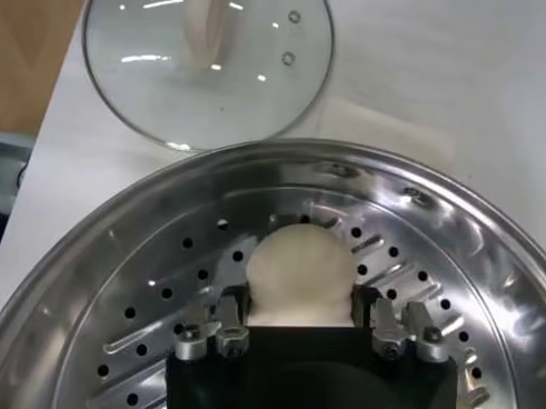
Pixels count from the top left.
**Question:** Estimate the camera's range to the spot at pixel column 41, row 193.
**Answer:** About 387 millimeters from the camera.

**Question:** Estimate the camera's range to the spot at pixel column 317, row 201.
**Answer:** About 237 millimeters from the camera.

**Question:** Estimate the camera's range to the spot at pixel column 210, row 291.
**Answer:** About 251 millimeters from the camera.

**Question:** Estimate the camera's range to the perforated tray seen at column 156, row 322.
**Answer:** About 233 millimeters from the camera.

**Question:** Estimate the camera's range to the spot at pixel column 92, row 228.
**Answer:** About 174 millimeters from the camera.

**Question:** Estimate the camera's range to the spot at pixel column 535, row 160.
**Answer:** About 414 millimeters from the camera.

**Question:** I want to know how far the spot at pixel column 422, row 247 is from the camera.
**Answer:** Close to 228 millimeters.

